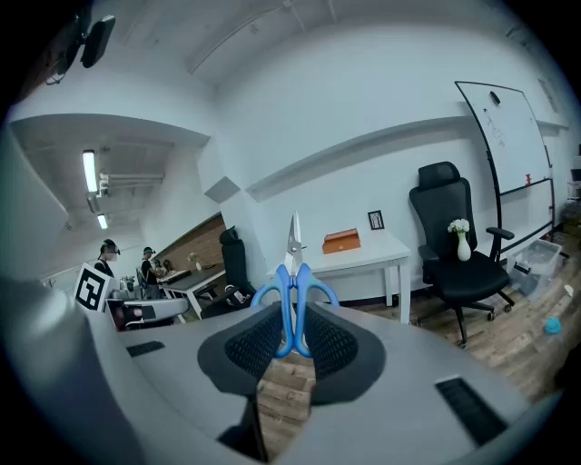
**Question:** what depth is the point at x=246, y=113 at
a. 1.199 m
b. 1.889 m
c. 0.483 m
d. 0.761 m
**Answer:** a.

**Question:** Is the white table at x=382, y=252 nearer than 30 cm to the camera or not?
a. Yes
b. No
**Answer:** b.

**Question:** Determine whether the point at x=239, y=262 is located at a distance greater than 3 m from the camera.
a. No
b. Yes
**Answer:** a.

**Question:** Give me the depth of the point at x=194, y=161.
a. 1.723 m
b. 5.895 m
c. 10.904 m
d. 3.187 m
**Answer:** a.

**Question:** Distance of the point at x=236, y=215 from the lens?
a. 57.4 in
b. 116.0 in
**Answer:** a.

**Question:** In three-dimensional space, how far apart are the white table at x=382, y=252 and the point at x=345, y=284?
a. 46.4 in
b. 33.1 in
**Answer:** b.

